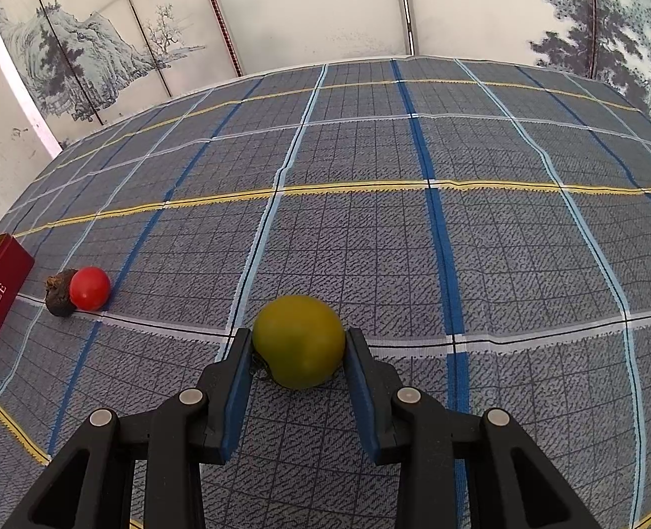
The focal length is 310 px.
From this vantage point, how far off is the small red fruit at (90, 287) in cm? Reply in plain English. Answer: 15.6 cm, roughly.
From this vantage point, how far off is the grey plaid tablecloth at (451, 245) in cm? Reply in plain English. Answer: 15.5 cm, roughly.
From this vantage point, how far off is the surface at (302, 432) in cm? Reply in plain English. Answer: 11.0 cm, roughly.
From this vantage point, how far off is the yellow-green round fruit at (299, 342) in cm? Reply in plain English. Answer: 10.8 cm, roughly.
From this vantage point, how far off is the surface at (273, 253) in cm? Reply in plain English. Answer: 17.3 cm, roughly.
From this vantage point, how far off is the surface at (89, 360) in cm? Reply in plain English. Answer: 14.3 cm, roughly.
